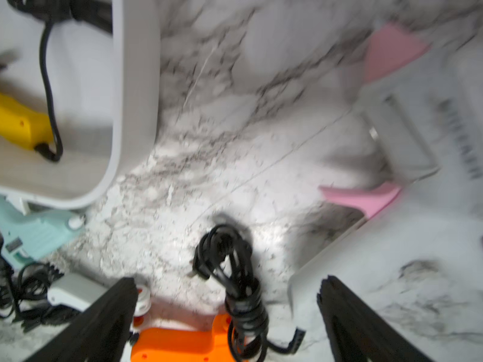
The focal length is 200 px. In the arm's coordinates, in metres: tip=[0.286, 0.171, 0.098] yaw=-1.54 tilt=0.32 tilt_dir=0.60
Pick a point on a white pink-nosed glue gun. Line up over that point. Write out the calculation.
White pink-nosed glue gun: pixel (439, 216)
Where the gripper would land: (247, 215)
Offset right in the picture: about 0.116 m
Offset up in the picture: about 0.024 m
Picture right, in the arm's axes = (cos(yaw), sin(yaw)) = (cos(-1.54), sin(-1.54)) = (0.031, -1.000)
Picture up, in the arm's axes = (-sin(yaw), cos(yaw)) = (1.000, 0.031)
Move = offset right * picture right + offset up * picture up = 0.116 * (0.031, -1.000) + 0.024 * (1.000, 0.031) = (0.028, -0.115) m
Target = tip + move = (0.286, 0.171) + (0.028, -0.115) = (0.314, 0.056) m
Length of the move = sqrt(0.028^2 + (-0.115)^2) = 0.118 m
Lined up already (within 0.02 m)? 0.118 >= 0.02, so no
